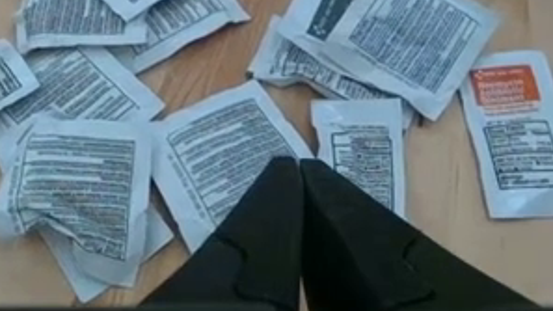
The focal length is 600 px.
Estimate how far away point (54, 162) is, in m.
0.191
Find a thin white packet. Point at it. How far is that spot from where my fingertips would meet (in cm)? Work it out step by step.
Where the fingertips would meet: at (298, 181), depth ≈ 10.9 cm
Thin white packet: at (216, 140), depth ≈ 20.2 cm
Ahead = object depth − fingertip depth = 20.2 − 10.9 = 9.3 cm
Right of the fingertips ≈ -1.8 cm
Down from the fingertips ≈ 0.2 cm
Total distance = √(ahead² + right² + down²) = √(9.3² + (-1.8)² + 0.2²) = 9.5 cm
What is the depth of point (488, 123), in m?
0.207
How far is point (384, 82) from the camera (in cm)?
21.3
